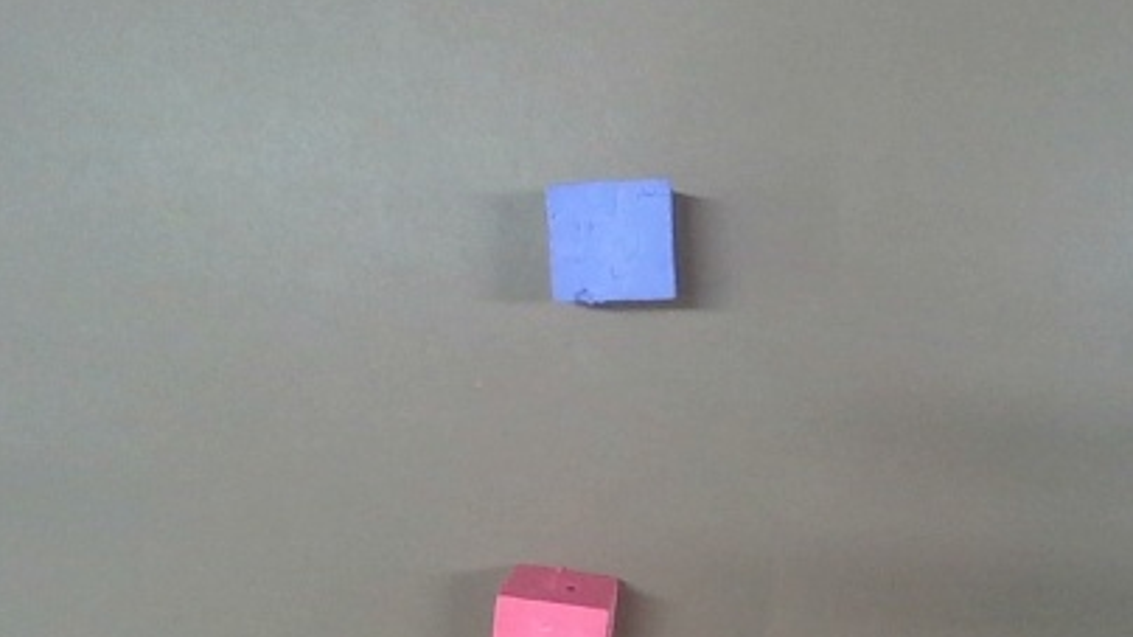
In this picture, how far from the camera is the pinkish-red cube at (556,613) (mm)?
About 574mm from the camera.
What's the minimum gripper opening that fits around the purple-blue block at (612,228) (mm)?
My estimate is 62mm.
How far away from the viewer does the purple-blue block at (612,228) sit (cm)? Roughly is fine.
It's about 54cm away.
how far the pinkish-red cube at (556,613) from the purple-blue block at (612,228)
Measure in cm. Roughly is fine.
About 20cm.
